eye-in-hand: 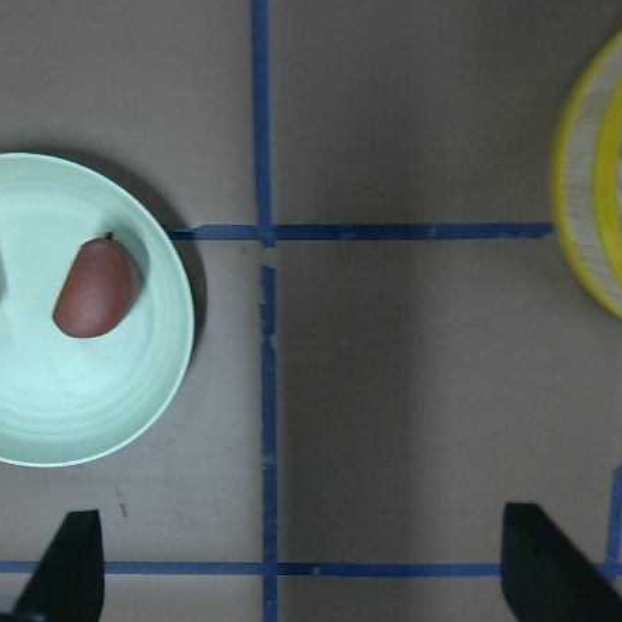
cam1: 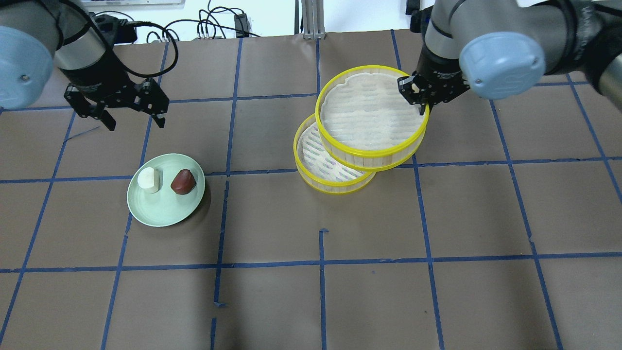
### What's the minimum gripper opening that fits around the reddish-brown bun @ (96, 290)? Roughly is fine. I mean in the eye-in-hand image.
4 cm

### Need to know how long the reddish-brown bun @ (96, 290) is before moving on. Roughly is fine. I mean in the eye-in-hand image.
6 cm

